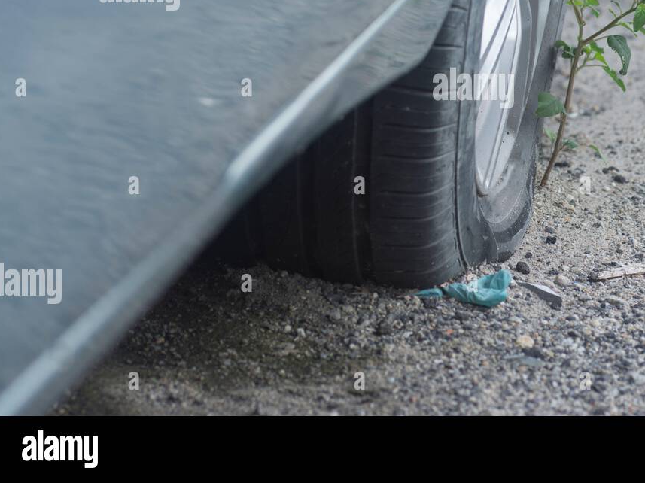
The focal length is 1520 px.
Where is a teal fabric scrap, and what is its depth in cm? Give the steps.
Position in the image: (476, 290)
Edge pixels: (415, 294), (509, 284)
Span in the image = √((509 − 415)² + (294 − 284)²) = 95 px
Real span ≈ 6.5 cm
Depth = focal length × real span / span in the image = 1520 × 6.5 / 95 = 104.0 cm
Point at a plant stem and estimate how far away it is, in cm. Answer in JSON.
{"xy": [570, 89], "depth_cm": 125.3}
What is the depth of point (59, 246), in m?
0.710
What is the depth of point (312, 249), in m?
1.017
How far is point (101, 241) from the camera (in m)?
0.716
